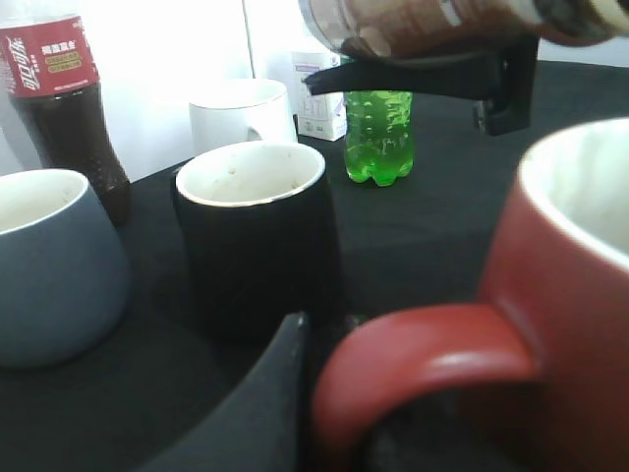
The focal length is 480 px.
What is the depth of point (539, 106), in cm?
53.3
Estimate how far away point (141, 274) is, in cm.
31.8
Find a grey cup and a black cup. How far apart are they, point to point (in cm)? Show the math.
Grey cup: pixel (49, 266), depth ≈ 23.4 cm
Black cup: pixel (260, 237), depth ≈ 23.0 cm
Difference across the image ≈ 10.3 cm
Depth difference = 23.4 - 23.0 = 0.4 cm
Distance = √(difference across the image² + depth difference²) = √(10.3² + 0.4²) = 10.3 cm
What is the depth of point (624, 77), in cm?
59.5
